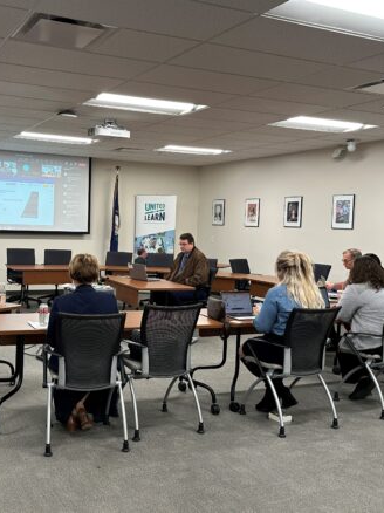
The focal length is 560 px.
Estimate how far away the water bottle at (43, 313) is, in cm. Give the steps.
Endpoints: (43, 303), (43, 326)
Actual size ~ 17.1 cm
Size in pixels = 326 - 303 = 23 px
Distance from the camera = focal length * actual size / size in pixels = 560 * 17.1 / 23 = 416.3 cm
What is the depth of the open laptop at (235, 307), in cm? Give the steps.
Endpoints: (223, 305), (252, 305)
Actual size ~ 23.9 cm
Size in pixels = 252 - 223 = 29 px
Distance from the camera = focal length * actual size / size in pixels = 560 * 23.9 / 29 = 461.5 cm
